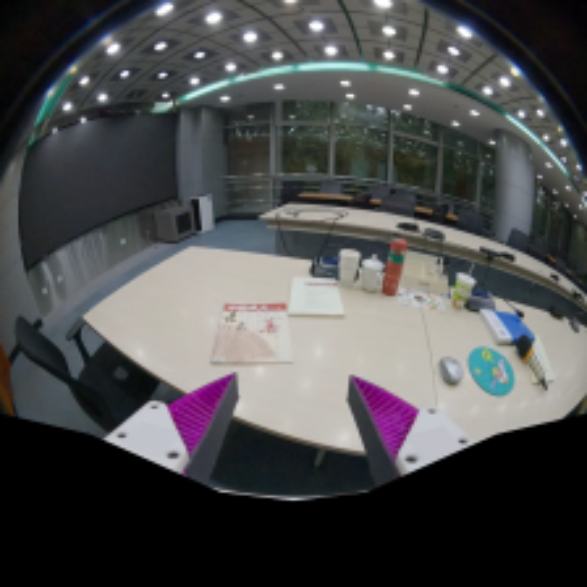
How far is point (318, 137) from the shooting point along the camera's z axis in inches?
172.25

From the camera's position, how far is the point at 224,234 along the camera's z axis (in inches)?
162.24

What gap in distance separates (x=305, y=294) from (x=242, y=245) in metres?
2.969

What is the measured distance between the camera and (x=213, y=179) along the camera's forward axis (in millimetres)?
4599

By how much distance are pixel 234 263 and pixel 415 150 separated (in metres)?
5.327

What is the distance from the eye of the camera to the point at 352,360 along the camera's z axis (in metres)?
0.575

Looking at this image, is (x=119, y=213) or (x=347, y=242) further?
(x=119, y=213)

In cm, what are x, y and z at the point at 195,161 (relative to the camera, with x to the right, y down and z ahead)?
(-209.8, -279.8, 395.5)

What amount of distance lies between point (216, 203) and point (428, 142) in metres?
5.334

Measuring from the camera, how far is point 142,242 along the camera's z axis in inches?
142.97

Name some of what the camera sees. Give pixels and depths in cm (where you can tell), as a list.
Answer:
- large pale table [184, 310]: 76.2 cm
- dark chair [58, 360]
- white cup [349, 265]: 85.9 cm
- red-orange bottle [394, 268]: 80.8 cm
- round teal disc [491, 370]

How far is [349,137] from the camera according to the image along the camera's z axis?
424.0cm

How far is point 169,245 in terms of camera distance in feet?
12.856

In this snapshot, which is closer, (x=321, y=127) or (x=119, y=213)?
(x=119, y=213)

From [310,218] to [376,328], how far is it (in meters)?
1.575

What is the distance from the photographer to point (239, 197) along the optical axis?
5.387 m

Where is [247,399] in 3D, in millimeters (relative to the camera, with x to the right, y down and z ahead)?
(-103, 238, 466)

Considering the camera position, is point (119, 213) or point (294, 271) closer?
point (294, 271)
